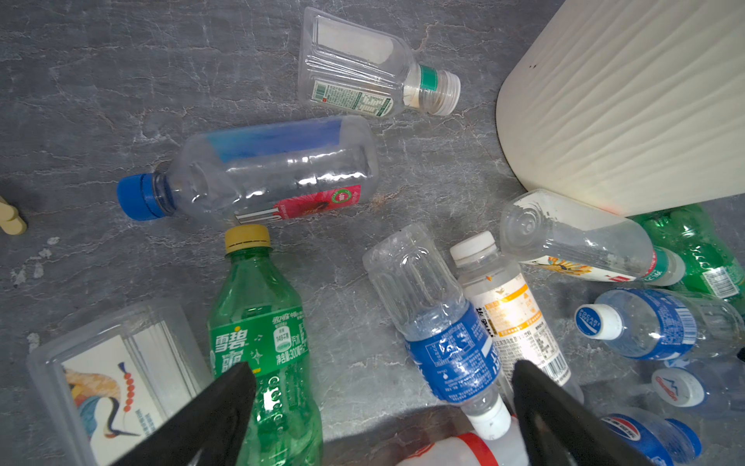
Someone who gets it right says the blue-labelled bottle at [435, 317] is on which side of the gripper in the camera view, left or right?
Right.
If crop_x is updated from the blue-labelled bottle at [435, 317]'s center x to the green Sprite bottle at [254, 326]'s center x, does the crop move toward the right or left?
Left.
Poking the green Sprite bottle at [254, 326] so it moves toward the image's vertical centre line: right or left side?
Left.
